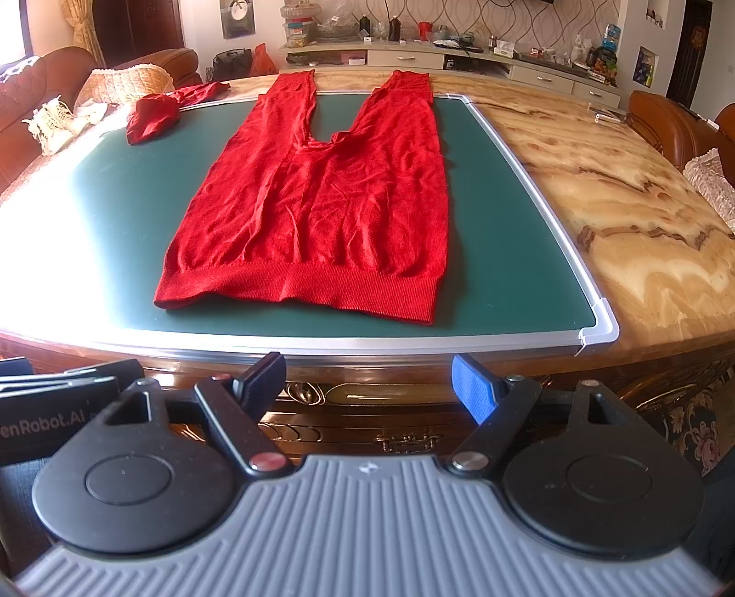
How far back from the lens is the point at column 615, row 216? Roughly 38.3 cm.
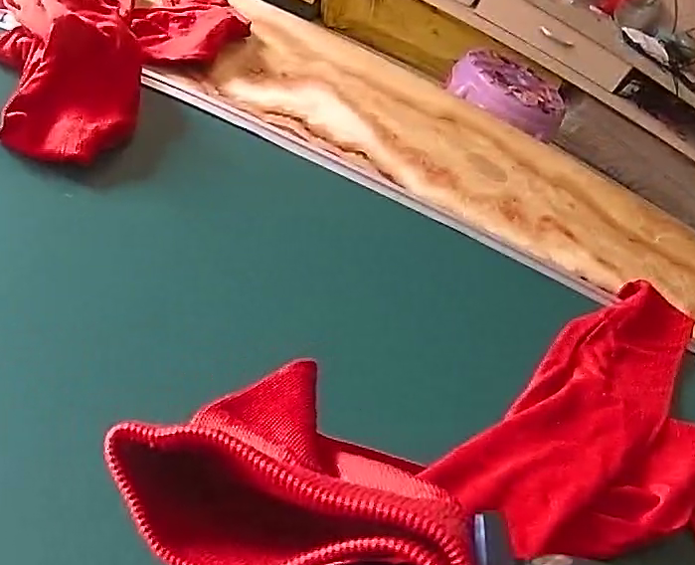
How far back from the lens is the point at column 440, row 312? Roughly 55.5 cm.
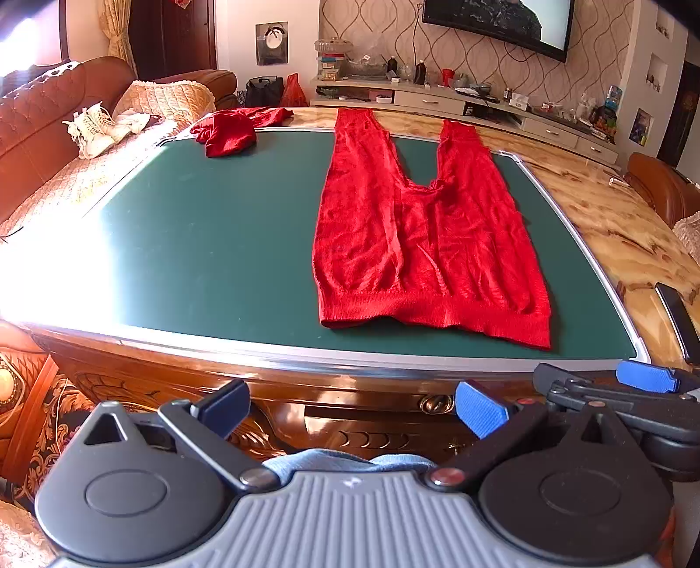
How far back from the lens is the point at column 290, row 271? Roughly 33.9 cm.
